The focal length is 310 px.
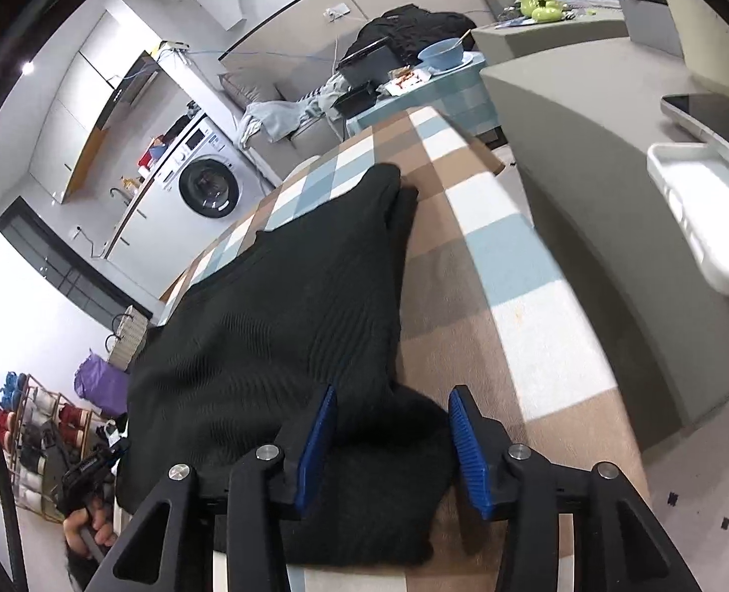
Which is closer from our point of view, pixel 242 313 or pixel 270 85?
pixel 242 313

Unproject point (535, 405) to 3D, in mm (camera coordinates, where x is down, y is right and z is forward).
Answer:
(48, 76, 115)

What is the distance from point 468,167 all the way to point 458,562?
0.954 feet

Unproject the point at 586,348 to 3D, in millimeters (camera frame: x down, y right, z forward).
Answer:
(23, 103, 114)

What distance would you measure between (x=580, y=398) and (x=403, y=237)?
171mm

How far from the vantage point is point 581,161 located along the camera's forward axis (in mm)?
164

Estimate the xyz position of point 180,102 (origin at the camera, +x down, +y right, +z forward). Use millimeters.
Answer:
(-1722, -1649, 1945)

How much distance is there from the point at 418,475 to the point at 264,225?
452 mm

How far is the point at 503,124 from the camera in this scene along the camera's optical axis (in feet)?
0.996

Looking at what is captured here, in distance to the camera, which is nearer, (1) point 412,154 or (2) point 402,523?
(2) point 402,523

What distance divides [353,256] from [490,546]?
19.5 centimetres

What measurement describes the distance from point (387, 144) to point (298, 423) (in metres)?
0.397

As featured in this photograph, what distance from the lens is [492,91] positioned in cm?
26.7

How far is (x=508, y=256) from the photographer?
172 millimetres

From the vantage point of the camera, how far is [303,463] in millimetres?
73

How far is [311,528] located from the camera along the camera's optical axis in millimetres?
119

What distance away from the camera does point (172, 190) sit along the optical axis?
6.255 feet

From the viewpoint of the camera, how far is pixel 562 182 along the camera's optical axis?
0.729 ft

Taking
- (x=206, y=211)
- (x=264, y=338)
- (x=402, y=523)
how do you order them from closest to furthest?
(x=402, y=523) < (x=264, y=338) < (x=206, y=211)

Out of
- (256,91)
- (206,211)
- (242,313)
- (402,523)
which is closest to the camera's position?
(402,523)

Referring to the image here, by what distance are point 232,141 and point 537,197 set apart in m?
2.055

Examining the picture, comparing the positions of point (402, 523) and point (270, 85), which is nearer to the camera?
point (402, 523)

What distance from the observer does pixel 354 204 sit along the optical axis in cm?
27.6
